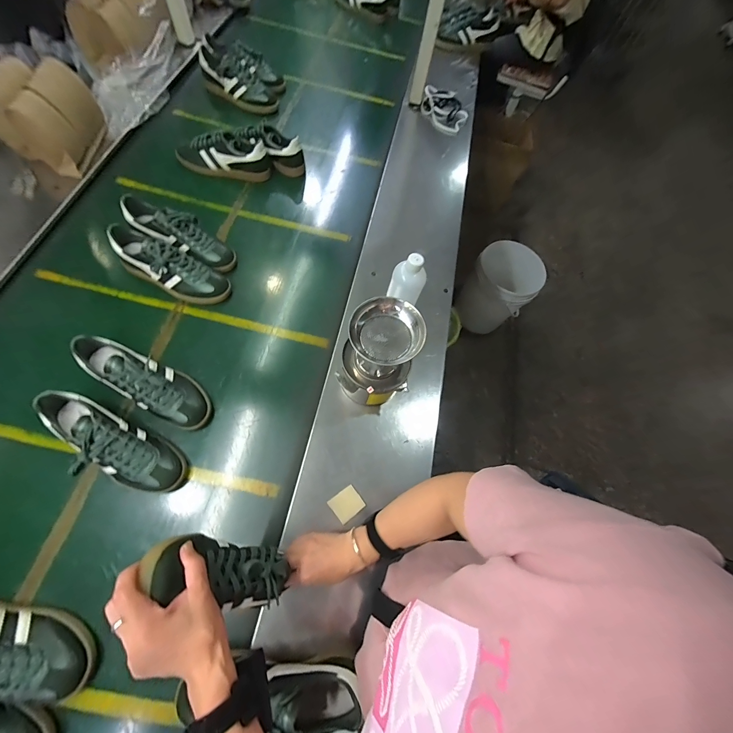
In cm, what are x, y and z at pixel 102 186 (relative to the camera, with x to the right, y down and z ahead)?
(-76.6, -52.3, 91.0)

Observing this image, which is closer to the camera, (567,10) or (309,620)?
(309,620)

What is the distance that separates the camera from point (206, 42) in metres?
1.10

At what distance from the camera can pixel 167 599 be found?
324 mm

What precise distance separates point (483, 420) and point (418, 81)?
1.39 metres

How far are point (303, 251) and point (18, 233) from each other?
0.85 meters

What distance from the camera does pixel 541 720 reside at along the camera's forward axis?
0.17 m

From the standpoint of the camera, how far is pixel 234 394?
0.70 metres

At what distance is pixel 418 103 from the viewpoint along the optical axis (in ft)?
3.82

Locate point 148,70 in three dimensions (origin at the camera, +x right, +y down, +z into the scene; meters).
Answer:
(-0.728, -0.991, 1.049)

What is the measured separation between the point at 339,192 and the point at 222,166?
35.3cm

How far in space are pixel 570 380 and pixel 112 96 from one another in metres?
2.29

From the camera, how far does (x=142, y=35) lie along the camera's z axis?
1019 mm

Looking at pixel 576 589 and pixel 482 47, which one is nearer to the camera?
pixel 576 589

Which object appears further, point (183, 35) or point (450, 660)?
point (183, 35)

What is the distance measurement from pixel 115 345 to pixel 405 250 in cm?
72.6

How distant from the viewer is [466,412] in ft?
4.97

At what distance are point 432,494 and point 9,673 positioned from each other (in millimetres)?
638

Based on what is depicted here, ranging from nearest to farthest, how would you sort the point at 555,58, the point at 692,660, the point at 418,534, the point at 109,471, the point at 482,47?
the point at 692,660
the point at 418,534
the point at 109,471
the point at 482,47
the point at 555,58

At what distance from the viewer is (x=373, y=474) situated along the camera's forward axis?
0.64m

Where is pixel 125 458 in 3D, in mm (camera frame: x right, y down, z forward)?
(-433, 166, 565)

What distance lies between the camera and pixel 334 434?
0.66 metres

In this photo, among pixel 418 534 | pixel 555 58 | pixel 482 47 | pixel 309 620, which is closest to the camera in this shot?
pixel 418 534
